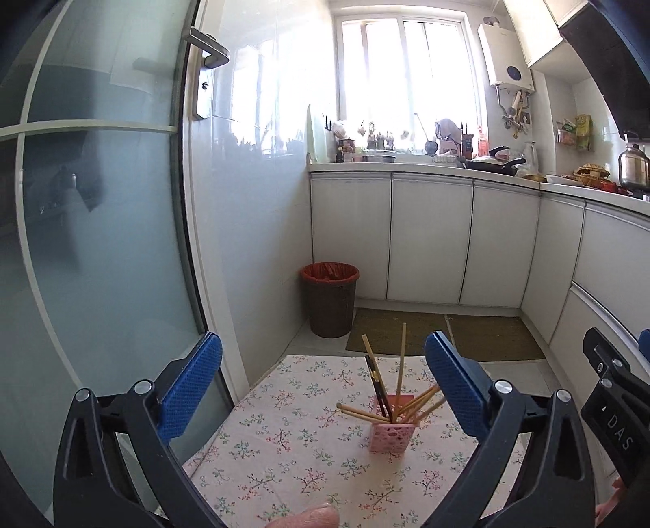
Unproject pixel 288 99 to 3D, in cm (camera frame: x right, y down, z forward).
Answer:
(-15.1, -67.9, 85.8)

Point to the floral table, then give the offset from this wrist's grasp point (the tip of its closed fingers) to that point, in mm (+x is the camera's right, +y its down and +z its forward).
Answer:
[284, 443], offset (-75, 298, 249)

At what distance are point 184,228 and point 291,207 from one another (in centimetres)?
69.5

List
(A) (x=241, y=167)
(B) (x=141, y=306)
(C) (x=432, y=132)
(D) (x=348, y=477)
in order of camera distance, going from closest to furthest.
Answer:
(B) (x=141, y=306), (D) (x=348, y=477), (A) (x=241, y=167), (C) (x=432, y=132)

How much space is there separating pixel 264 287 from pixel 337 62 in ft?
5.680

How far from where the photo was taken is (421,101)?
4.659 feet

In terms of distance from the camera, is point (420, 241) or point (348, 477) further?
point (420, 241)

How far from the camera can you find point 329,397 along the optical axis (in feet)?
1.633

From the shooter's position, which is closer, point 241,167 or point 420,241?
point 241,167

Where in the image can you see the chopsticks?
(401, 372)

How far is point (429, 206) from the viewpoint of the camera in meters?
1.074

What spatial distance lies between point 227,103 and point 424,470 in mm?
923

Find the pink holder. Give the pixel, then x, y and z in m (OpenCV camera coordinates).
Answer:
[392,437], at (0.112, 0.286, 0.335)

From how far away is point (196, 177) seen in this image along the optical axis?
1.136 ft

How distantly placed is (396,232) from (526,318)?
35.13 inches

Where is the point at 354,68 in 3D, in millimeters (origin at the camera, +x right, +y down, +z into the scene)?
(219, -1491, 1461)

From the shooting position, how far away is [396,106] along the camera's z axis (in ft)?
4.879

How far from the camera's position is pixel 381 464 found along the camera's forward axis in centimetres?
32.7

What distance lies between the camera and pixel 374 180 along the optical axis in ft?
3.619

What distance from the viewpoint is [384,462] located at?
33.1 cm
